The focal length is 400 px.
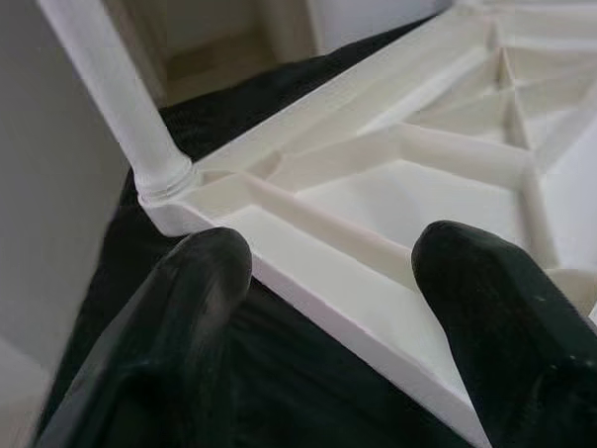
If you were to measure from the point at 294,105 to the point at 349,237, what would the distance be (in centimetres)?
16.0

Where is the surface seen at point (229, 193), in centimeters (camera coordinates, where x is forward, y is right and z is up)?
(28.5, -4.9, 2.2)

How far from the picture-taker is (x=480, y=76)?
1.159 ft

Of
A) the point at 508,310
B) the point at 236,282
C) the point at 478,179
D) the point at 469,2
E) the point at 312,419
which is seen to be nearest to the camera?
the point at 508,310

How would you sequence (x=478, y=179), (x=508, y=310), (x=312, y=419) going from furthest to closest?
(x=478, y=179) > (x=312, y=419) > (x=508, y=310)

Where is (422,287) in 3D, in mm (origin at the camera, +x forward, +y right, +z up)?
(97, 30, -15)

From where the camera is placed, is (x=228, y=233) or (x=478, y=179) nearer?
(x=228, y=233)

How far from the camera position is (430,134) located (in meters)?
0.282

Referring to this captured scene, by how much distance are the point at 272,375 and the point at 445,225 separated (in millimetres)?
134

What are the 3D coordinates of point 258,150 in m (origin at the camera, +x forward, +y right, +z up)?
(0.310, -0.031, 0.057)

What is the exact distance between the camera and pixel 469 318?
0.076 meters

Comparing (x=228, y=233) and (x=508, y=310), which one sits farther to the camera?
(x=228, y=233)

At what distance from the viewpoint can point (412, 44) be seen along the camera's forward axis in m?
0.391

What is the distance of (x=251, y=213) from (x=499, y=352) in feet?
0.752

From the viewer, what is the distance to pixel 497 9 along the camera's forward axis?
405 mm

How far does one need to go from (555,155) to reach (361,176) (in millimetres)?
122

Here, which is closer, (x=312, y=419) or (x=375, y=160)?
(x=312, y=419)

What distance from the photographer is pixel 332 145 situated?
302mm

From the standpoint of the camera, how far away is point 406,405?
17.0 cm

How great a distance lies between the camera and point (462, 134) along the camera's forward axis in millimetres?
297

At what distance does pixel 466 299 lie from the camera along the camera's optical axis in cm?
7.7

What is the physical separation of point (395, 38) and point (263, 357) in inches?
16.33

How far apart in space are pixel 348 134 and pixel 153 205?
162 millimetres
